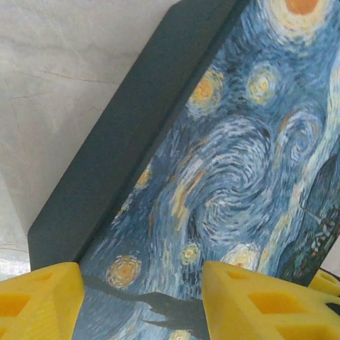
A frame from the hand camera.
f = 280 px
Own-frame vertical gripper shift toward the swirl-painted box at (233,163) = up
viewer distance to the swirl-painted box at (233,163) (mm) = 106
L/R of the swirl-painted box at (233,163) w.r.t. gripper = right
